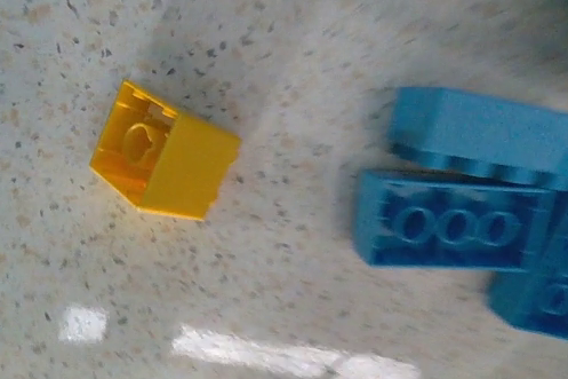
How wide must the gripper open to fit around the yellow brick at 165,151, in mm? approximately 42 mm
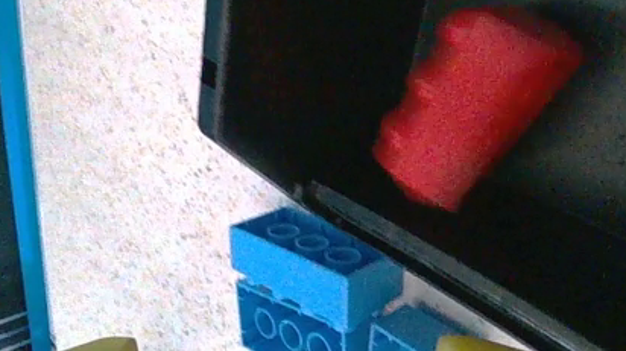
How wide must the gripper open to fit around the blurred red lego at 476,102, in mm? approximately 31 mm
